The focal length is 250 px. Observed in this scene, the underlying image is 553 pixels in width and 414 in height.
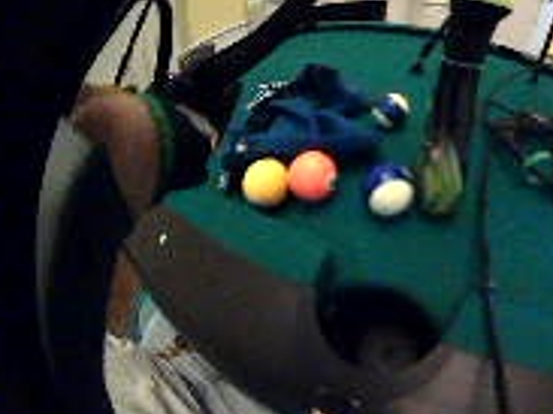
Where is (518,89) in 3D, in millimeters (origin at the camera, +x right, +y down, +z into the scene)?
(598, -387, 413)

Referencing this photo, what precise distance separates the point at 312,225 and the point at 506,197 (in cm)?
25.6

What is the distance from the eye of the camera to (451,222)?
227 mm

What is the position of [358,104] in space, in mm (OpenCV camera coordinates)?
(124, -182, 404)

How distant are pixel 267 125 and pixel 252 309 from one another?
28.5cm

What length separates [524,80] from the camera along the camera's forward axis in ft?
1.467

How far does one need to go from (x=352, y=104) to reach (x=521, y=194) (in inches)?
12.33

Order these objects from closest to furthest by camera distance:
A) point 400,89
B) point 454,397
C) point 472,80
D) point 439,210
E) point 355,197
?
1. point 454,397
2. point 472,80
3. point 439,210
4. point 355,197
5. point 400,89

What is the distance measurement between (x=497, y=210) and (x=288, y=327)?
0.278m

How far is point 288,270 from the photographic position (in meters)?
0.228

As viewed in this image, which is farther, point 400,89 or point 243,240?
point 400,89

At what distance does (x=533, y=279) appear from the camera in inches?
5.98

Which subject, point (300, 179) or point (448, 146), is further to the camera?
point (300, 179)

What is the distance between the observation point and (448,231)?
8.77 inches

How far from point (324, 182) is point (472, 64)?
0.191m

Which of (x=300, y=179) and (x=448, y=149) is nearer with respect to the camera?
(x=448, y=149)

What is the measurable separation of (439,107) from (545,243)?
220 millimetres

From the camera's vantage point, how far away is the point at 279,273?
22.9 centimetres

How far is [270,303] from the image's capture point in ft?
0.706

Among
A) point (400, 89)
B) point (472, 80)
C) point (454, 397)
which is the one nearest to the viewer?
point (454, 397)

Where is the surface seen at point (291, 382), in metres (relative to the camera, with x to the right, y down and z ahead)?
(-0.005, 0.135, 0.173)

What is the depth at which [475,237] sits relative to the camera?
0.674ft

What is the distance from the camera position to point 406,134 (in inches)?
13.90
